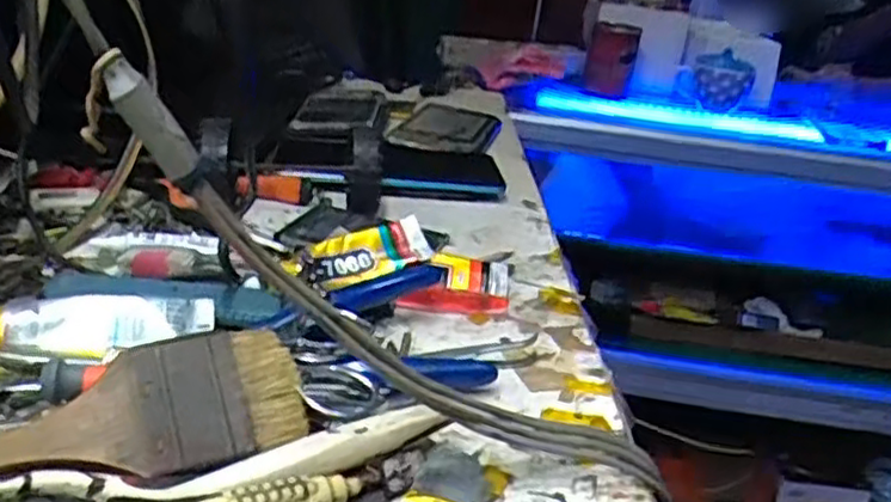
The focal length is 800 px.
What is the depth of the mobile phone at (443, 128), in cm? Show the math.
Opposite edges: (391, 127), (493, 142)
Actual span across the line of sight ≈ 9.1 cm
Apparent span = √((493 - 391)² + (142 - 127)²) = 103 px
Depth = focal length × actual span / apparent span = 800 × 9.1 / 103 = 70.7 cm
